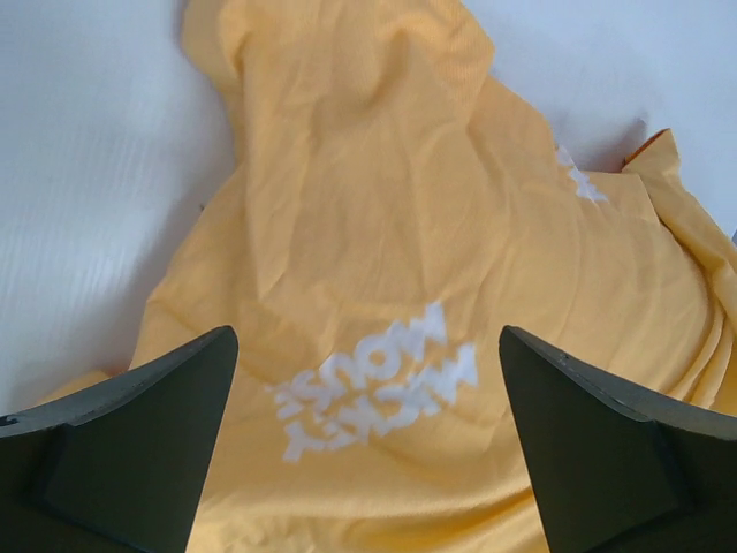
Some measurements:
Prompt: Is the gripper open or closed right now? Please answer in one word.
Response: Open

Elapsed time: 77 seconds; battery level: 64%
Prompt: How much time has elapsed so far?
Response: 77 seconds have elapsed.

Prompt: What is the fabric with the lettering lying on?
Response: The fabric is lying on a pale, smooth surface.

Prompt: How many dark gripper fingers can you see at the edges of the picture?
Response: Two fingers

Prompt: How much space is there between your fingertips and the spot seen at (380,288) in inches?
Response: 3.5 inches.

